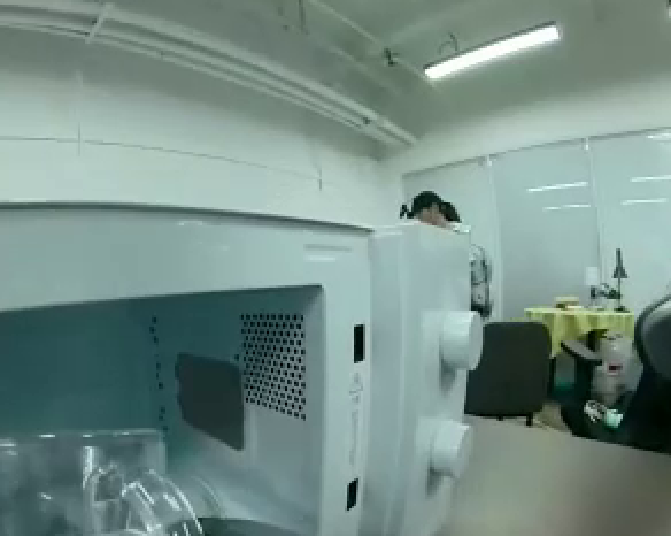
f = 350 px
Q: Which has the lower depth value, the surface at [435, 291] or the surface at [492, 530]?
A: the surface at [435, 291]
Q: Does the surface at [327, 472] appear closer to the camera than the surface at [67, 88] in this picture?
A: yep
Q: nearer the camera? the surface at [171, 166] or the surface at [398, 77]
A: the surface at [171, 166]
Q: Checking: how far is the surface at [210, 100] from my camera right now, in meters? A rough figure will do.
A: about 2.8 m
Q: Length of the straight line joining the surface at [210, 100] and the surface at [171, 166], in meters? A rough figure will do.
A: about 0.8 m
